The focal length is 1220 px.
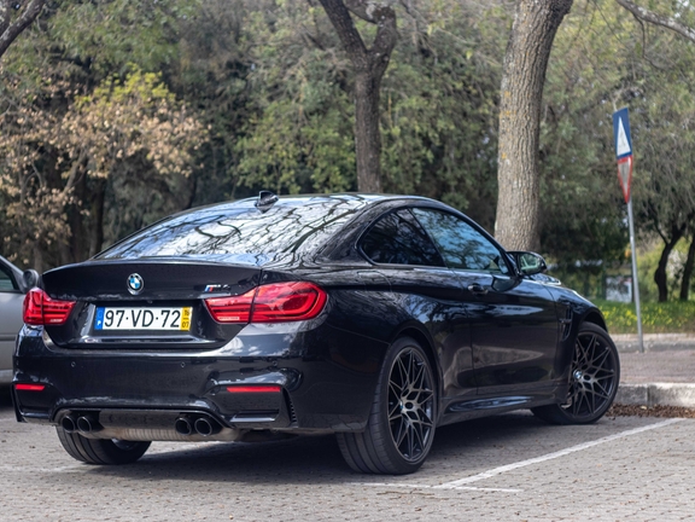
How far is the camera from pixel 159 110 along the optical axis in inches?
913

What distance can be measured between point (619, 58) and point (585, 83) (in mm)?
1078

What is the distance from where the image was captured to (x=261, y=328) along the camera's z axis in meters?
5.99

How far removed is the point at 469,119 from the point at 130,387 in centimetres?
2016

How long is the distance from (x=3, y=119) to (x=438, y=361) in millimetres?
18239

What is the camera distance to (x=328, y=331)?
20.0ft

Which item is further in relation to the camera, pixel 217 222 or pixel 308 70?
pixel 308 70

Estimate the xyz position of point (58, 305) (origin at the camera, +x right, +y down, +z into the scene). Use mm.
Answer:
(-1543, 235, 6501)

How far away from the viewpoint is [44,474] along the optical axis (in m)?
6.95

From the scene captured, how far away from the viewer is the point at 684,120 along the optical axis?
2677cm

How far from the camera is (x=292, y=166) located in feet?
82.0

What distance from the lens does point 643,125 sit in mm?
27042

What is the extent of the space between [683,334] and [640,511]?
51.6 ft

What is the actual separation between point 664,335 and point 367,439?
47.8ft

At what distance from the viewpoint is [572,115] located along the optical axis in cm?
2604

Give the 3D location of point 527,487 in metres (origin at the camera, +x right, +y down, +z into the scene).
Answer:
(0.91, 1.14, 6.12)

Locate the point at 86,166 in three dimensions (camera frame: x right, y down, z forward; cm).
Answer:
(-552, -200, 2575)

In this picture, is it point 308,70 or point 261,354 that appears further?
point 308,70

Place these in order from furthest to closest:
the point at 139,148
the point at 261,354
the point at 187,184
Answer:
the point at 187,184, the point at 139,148, the point at 261,354

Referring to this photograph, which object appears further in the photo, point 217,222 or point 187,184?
point 187,184

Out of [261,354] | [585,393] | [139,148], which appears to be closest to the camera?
[261,354]

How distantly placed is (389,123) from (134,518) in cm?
1908

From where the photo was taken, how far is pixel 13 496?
6.15m
